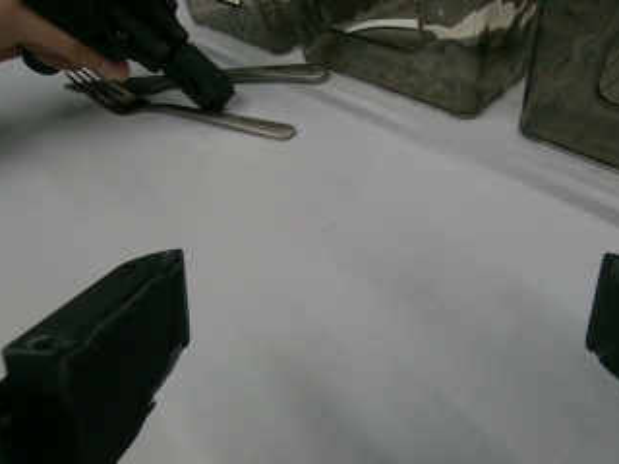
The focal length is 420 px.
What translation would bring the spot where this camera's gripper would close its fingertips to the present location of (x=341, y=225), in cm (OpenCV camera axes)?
(-0.3, -1.0, 8.4)

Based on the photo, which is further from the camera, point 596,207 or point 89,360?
point 596,207

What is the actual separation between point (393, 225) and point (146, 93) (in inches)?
9.25

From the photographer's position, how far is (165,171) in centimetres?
25.6

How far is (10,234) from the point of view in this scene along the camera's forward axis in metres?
0.244

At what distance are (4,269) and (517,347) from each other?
24.2 centimetres

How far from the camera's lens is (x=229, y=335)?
168mm

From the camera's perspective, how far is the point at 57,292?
206 mm

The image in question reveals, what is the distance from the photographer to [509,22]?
20.9cm

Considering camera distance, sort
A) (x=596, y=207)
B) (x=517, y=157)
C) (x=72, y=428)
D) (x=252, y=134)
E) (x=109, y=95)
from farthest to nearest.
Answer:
1. (x=109, y=95)
2. (x=252, y=134)
3. (x=517, y=157)
4. (x=596, y=207)
5. (x=72, y=428)

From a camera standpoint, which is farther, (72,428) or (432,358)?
(432,358)

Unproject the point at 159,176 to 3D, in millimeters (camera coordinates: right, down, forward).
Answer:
(-87, -32, 253)

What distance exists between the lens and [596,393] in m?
0.123

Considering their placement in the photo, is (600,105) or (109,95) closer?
(600,105)

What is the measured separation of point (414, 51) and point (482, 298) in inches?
5.77

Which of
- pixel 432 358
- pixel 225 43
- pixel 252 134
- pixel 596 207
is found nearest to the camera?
pixel 432 358

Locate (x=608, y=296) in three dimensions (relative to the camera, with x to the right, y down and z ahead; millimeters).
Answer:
(57, 12, 75)

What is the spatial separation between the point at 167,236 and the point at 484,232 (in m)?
0.151

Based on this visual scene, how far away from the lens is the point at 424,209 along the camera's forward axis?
7.50 inches

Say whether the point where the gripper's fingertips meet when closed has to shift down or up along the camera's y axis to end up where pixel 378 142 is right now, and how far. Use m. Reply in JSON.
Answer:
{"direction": "up", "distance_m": 0.057}

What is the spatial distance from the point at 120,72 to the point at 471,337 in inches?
10.13

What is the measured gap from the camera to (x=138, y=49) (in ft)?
0.847

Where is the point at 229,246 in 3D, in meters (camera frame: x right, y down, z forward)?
(-0.037, 0.007, 0.202)

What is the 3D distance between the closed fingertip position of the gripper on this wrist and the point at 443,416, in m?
0.060

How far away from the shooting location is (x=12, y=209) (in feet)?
0.857

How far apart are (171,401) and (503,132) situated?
0.656 feet

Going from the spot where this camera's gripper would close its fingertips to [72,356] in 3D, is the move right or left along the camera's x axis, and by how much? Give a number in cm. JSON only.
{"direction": "left", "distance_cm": 4.9}
